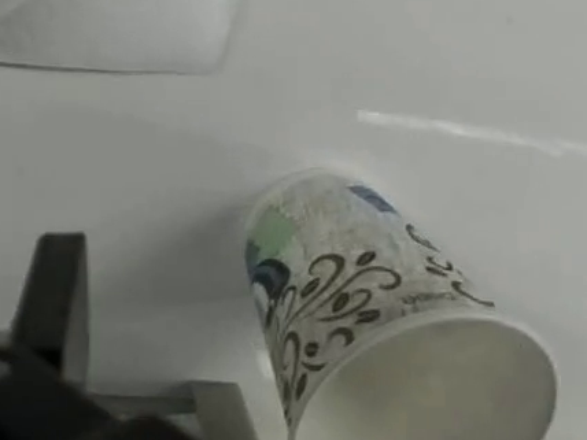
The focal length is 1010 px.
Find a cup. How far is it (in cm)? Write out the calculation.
Pixel: (456, 363)
Endpoints: (271, 357), (495, 306)
Span in pixels = √((495 − 271)² + (357 − 306)²) = 230 px
True span ≈ 7.3 cm
Depth = focal length × true span ÷ span in pixels = 1010 × 7.3 ÷ 230 = 32.1 cm
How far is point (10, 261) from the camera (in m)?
0.382
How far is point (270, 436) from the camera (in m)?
0.449
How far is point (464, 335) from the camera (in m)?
0.306
